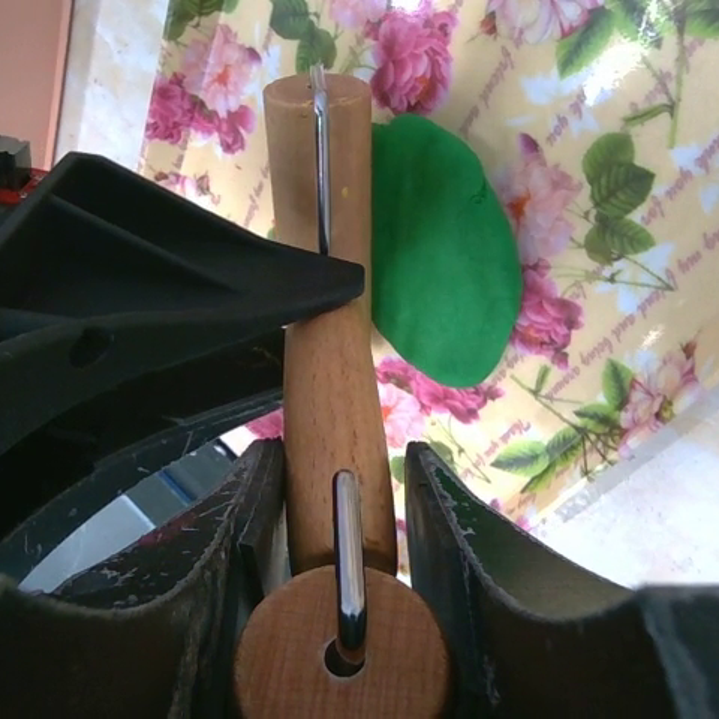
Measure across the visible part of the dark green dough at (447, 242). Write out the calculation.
Actual span ≈ 8.8 cm
Endpoints: (447, 131), (447, 385)
Span in pixels = 385 − 131 = 254 px
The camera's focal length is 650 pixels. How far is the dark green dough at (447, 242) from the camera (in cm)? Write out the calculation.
Depth = focal length × actual span ÷ span in pixels = 650 × 8.8 ÷ 254 = 22.5 cm
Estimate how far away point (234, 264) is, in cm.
16.2
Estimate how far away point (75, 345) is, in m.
0.120
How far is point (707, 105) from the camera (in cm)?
16.0
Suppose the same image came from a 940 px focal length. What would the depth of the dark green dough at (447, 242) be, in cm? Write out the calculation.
Depth = focal length × actual span ÷ span in pixels = 940 × 8.8 ÷ 254 = 32.6 cm
